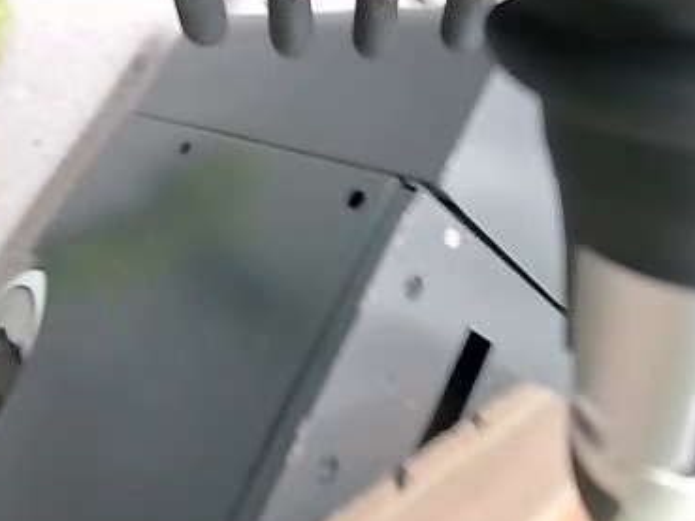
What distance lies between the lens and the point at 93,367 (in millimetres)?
368

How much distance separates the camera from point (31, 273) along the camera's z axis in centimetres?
52.0

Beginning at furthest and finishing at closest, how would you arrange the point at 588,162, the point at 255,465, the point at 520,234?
1. the point at 520,234
2. the point at 255,465
3. the point at 588,162

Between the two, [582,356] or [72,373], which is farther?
[72,373]

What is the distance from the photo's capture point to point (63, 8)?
0.56 m

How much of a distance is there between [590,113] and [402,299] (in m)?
0.22

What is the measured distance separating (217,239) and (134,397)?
0.10 m

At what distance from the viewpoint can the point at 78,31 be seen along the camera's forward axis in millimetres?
576

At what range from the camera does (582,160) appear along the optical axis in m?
0.06

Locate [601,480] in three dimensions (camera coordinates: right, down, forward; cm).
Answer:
(3.8, 3.2, 9.0)

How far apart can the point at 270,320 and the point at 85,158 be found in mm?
415

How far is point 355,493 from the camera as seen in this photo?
0.28m

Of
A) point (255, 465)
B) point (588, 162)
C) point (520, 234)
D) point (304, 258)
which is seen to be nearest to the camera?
point (588, 162)

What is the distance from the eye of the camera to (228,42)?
19.56 inches

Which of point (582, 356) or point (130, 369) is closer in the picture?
point (582, 356)

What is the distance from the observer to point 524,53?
60mm

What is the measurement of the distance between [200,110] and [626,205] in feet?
1.45

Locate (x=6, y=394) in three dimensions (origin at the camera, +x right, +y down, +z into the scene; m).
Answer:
(-0.253, 0.098, 0.450)

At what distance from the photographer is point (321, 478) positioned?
0.856 ft

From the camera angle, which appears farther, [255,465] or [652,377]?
[255,465]

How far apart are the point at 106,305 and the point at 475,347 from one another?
9.46 inches

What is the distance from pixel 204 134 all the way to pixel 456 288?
235mm

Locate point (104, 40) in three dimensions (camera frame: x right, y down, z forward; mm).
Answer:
(-251, -229, 597)
